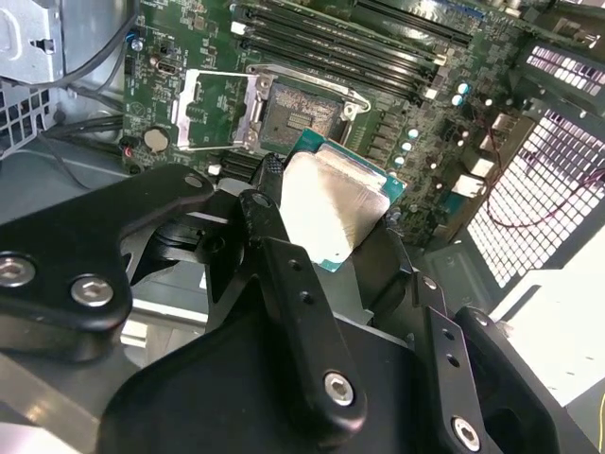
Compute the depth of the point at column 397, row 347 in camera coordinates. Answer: roughly 8.7 centimeters
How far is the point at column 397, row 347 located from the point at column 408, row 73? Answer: roughly 25.2 centimeters
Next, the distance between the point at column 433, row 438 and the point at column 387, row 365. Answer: roughly 1.8 centimeters
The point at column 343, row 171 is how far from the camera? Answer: roughly 14.0 centimeters
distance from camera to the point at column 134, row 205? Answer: roughly 8.4 centimeters
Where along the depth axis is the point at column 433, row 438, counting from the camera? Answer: roughly 6.4 centimeters
